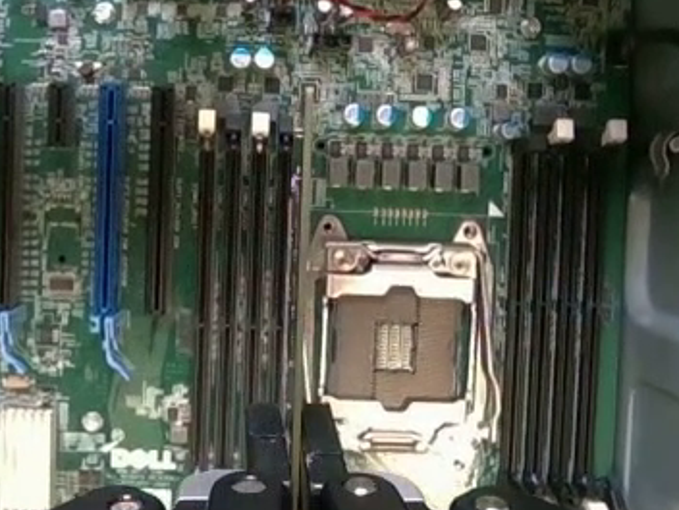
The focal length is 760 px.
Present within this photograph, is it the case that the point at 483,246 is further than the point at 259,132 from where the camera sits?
Yes

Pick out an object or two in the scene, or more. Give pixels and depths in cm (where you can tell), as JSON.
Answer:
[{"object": "empty processor socket", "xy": [400, 340], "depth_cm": 31.3}, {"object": "ram", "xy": [301, 240]}, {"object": "green motherboard", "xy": [58, 263], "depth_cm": 29.5}]

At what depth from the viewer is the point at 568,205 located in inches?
12.42

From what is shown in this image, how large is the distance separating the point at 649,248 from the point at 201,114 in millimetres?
182

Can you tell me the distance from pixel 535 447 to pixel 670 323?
71 millimetres

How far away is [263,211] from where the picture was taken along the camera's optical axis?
299 millimetres

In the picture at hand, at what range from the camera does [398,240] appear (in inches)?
12.25

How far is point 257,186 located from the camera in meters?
0.298

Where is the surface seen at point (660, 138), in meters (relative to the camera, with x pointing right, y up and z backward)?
(0.118, 0.044, -0.300)

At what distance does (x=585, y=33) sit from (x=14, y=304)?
252mm

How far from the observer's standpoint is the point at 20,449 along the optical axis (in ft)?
0.964

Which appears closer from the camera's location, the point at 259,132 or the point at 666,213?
the point at 259,132

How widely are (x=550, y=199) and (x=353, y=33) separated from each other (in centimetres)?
10.2

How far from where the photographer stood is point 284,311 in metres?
0.305

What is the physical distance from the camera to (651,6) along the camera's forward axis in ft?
0.996

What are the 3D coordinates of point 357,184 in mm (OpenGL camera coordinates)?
(6, 28, -301)

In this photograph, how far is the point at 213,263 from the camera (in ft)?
0.986
